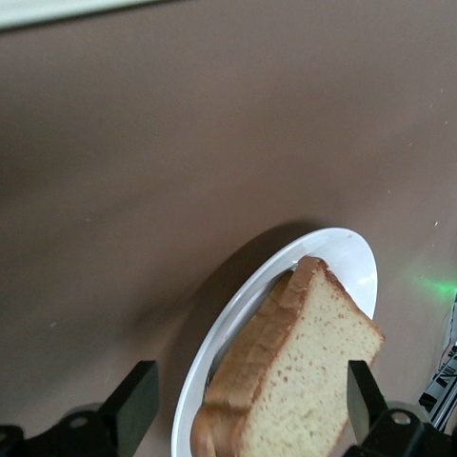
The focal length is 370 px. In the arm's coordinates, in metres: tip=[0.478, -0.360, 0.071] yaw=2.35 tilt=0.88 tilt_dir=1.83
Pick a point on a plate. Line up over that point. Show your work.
Plate: pixel (345, 263)
Spot straight below the gripper: (170, 306)
Offset right in the image ≈ 0.148 m
Offset up in the image ≈ -0.032 m, after correcting for the viewing angle (in raw pixels, the point is above the landing spot)
Image right, in the arm's axes = (cos(yaw), sin(yaw)) = (cos(2.35), sin(2.35)) = (-0.703, 0.711)
Image up, in the arm's axes = (-sin(yaw), cos(yaw)) = (-0.711, -0.703)
Move = offset right × image right + offset up × image up = 0.148 × (-0.703, 0.711) + (-0.032) × (-0.711, -0.703) = (-0.081, 0.128) m
Goal = tip + move = (0.478, -0.360) + (-0.081, 0.128) = (0.397, -0.232) m
Distance to move = √((-0.081)² + 0.128²) = 0.151 m
Lined up before moving (within 0.02 m)? 0.151 ≥ 0.02, so no
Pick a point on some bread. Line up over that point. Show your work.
Bread: pixel (303, 370)
Spot straight below the gripper: (170, 306)
Offset right in the image ≈ 0.058 m
Offset up in the image ≈ -0.060 m
Image right, in the arm's axes = (cos(yaw), sin(yaw)) = (cos(2.35), sin(2.35)) = (-0.703, 0.711)
Image up, in the arm's axes = (-sin(yaw), cos(yaw)) = (-0.711, -0.703)
Move = offset right × image right + offset up × image up = 0.058 × (-0.703, 0.711) + (-0.060) × (-0.711, -0.703) = (0.002, 0.083) m
Goal = tip + move = (0.478, -0.360) + (0.002, 0.083) = (0.480, -0.277) m
Distance to move = √(0.002² + 0.083²) = 0.083 m
Lined up before moving (within 0.02 m)? 0.083 ≥ 0.02, so no
